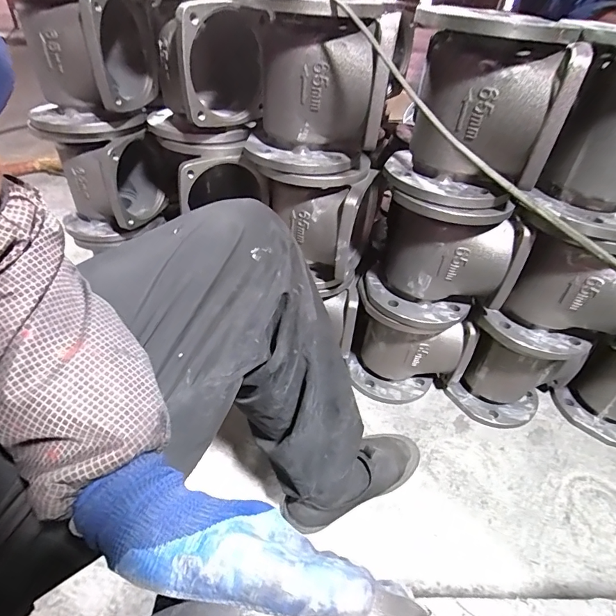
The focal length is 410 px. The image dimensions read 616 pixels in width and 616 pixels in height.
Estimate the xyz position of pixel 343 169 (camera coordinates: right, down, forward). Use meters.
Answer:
(0.051, -0.196, 0.578)

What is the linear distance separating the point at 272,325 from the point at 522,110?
1.182 feet

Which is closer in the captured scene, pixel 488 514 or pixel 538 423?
pixel 488 514

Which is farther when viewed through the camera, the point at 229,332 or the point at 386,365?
the point at 386,365

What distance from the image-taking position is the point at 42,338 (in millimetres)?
244

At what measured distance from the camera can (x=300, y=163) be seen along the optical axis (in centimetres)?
57.2

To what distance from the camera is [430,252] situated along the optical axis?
1.914 feet

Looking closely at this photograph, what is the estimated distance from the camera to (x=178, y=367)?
318mm

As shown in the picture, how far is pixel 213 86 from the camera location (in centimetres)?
67.0

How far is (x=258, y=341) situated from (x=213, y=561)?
0.172 metres

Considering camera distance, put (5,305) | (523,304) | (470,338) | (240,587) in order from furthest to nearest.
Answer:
(470,338) → (523,304) → (5,305) → (240,587)

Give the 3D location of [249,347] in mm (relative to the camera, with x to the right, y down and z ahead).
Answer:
(-48, 32, 336)

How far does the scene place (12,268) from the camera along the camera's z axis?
0.248 m

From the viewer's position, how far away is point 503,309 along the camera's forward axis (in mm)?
644

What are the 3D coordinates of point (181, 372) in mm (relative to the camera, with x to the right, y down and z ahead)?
(-99, 51, 320)

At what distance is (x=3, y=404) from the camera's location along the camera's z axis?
0.725 feet

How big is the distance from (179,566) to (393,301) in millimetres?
517

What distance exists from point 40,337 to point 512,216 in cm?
54.8

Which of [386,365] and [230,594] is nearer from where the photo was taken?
[230,594]

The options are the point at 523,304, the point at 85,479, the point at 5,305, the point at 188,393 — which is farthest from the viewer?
the point at 523,304

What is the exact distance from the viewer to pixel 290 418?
0.453 metres

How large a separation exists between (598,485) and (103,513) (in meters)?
0.748

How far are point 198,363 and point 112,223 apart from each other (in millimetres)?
558
